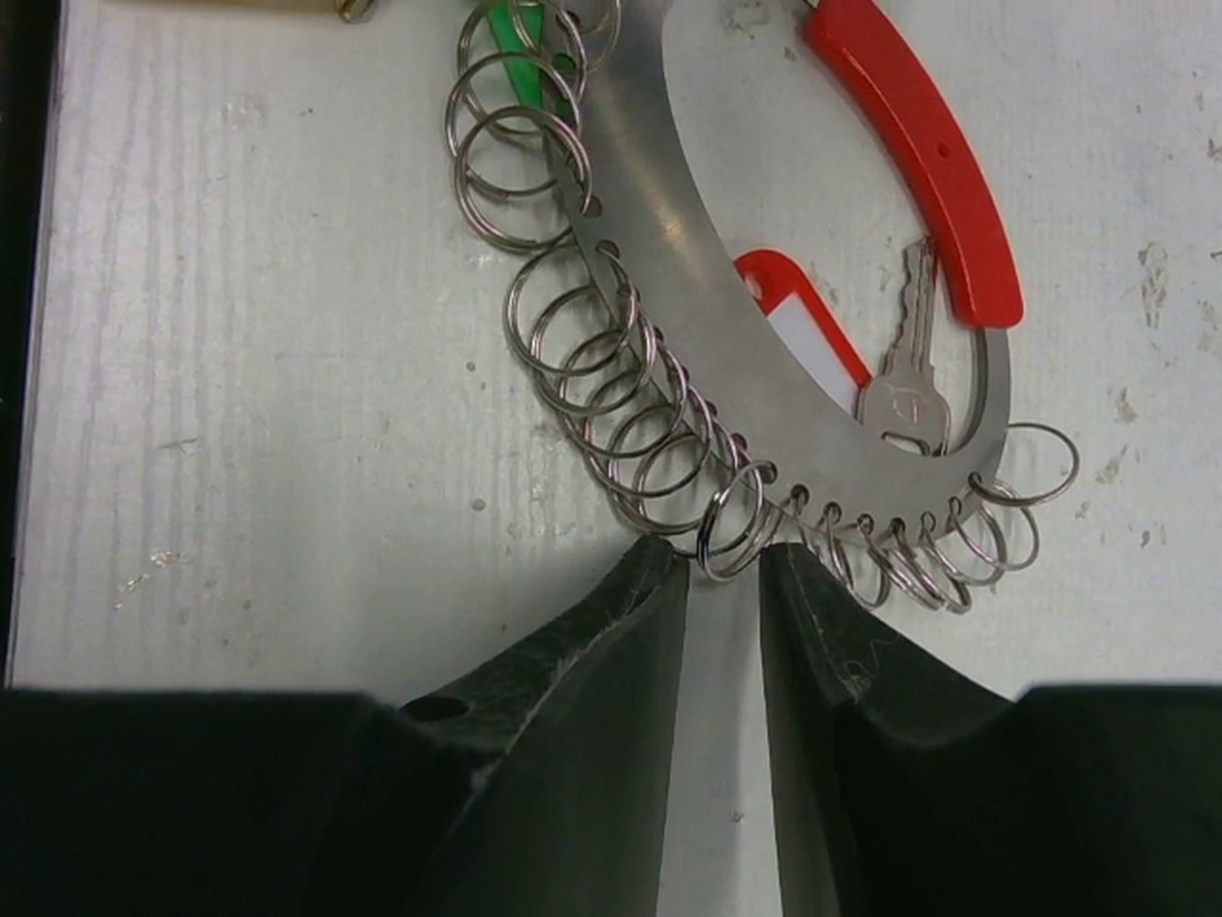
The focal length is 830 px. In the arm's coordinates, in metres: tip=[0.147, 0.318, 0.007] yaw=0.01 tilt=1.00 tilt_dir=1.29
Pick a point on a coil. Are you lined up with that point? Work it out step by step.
Coil: pixel (676, 469)
Where the gripper would land if lowered straight down: (706, 557)
Offset right in the picture ≈ -0.006 m
Offset up in the picture ≈ 0.016 m
Picture right, in the arm's axes = (cos(yaw), sin(yaw)) = (cos(0.01), sin(0.01)) = (1.000, 0.010)
Picture up, in the arm's axes = (-sin(yaw), cos(yaw)) = (-0.010, 1.000)
Move = offset right × picture right + offset up × picture up = -0.006 × (1.000, 0.010) + 0.016 × (-0.010, 1.000) = (-0.006, 0.016) m
Target = tip + move = (0.147, 0.318) + (-0.006, 0.016) = (0.141, 0.334) m
Length of the move = √((-0.006)² + 0.016²) = 0.017 m
Lined up (within 0.02 m)? 0.017 < 0.02, so yes
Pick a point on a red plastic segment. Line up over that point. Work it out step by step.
Red plastic segment: pixel (923, 138)
Where the gripper would land if lowered straight down: (706, 557)
Offset right in the picture ≈ 0.048 m
Offset up in the picture ≈ 0.088 m
Picture right, in the arm's axes = (cos(yaw), sin(yaw)) = (cos(0.01), sin(0.01)) = (1.000, 0.010)
Picture up, in the arm's axes = (-sin(yaw), cos(yaw)) = (-0.010, 1.000)
Move = offset right × picture right + offset up × picture up = 0.048 × (1.000, 0.010) + 0.088 × (-0.010, 1.000) = (0.047, 0.088) m
Target = tip + move = (0.147, 0.318) + (0.047, 0.088) = (0.194, 0.406) m
Length of the move = √(0.047² + 0.088²) = 0.100 m
Lined up to begin with (within 0.02 m)? 0.100 ≥ 0.02, so no
